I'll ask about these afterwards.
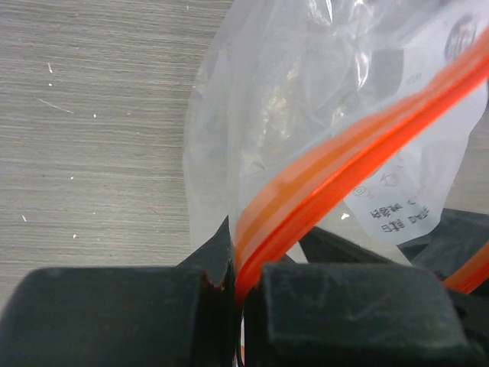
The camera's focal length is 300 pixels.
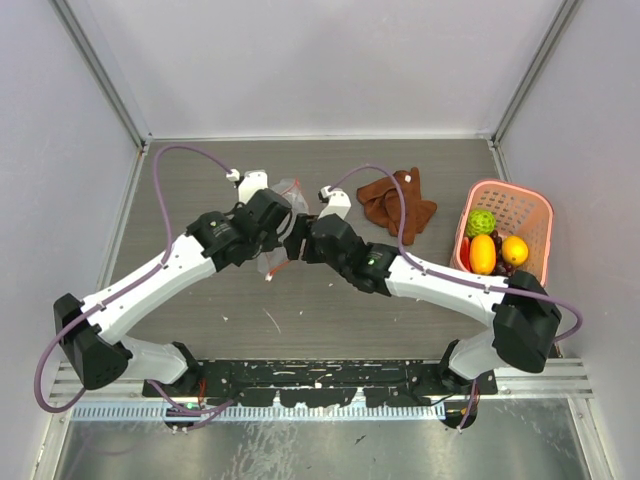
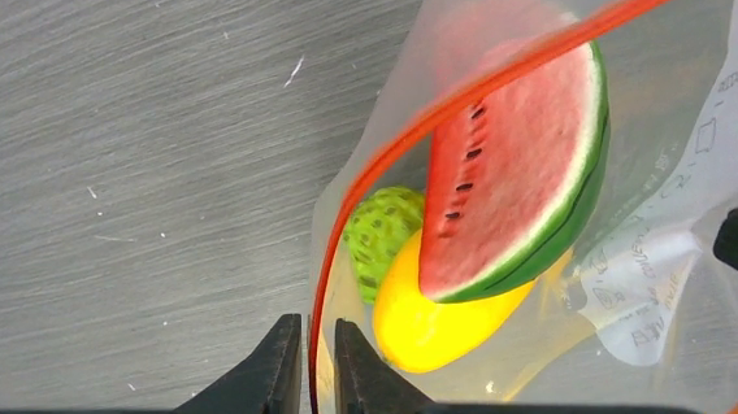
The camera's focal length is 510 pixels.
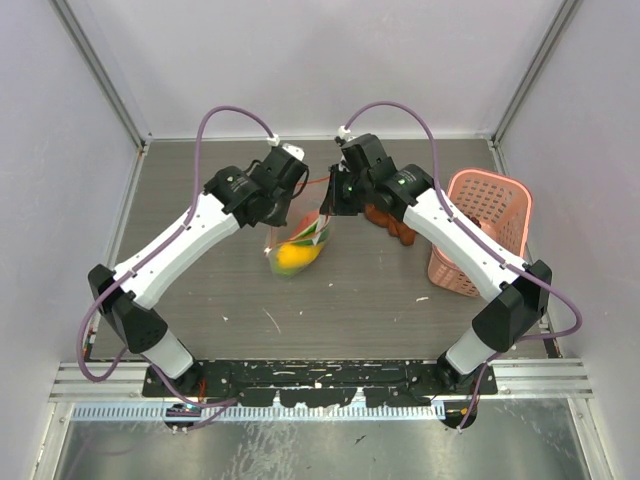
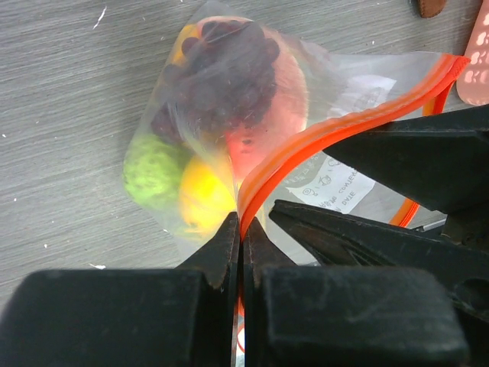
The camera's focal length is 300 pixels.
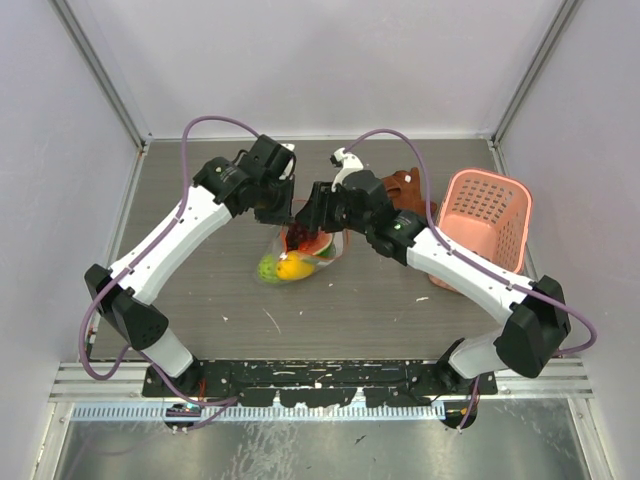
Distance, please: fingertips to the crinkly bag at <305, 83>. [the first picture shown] about 25.2 centimetres
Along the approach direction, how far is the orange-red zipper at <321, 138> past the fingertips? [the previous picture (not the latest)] about 0.8 centimetres
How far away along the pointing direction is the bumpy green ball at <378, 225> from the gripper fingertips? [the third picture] about 11.9 centimetres
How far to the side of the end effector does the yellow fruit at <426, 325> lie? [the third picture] right: 5.2 centimetres
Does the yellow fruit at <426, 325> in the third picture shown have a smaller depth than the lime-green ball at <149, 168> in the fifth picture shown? yes
